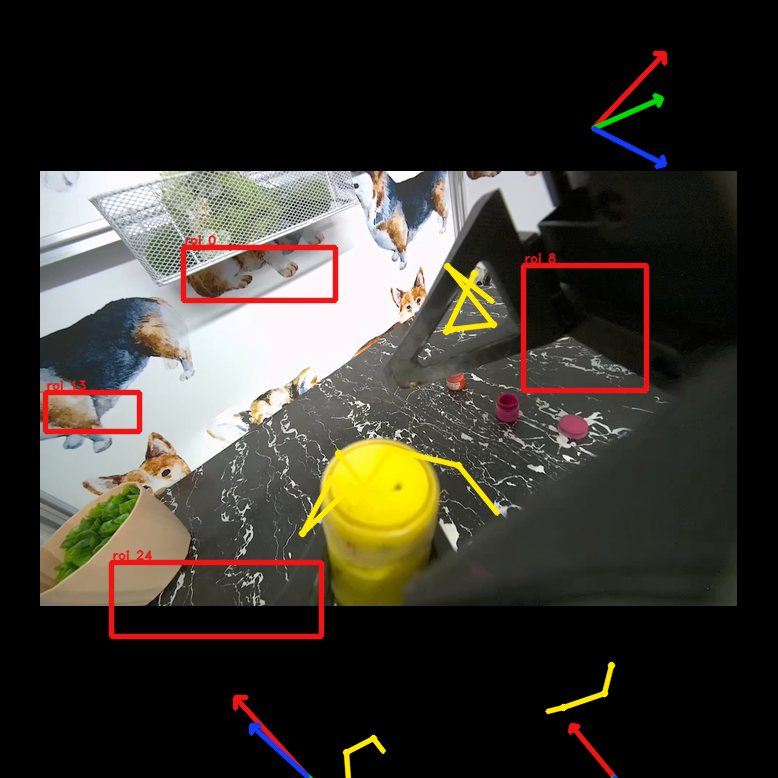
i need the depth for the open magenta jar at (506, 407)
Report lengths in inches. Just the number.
14.9

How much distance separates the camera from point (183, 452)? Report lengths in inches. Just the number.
22.2

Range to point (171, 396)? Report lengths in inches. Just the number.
20.6

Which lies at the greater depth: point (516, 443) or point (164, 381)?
point (164, 381)

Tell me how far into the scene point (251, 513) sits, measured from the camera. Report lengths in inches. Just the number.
16.2

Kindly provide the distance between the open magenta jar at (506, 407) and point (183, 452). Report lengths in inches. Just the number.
27.1

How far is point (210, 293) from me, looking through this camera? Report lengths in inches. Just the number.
20.3

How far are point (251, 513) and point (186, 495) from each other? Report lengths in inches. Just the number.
7.6

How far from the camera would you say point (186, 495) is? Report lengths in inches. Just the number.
19.4

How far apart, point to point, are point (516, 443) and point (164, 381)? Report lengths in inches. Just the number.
26.6

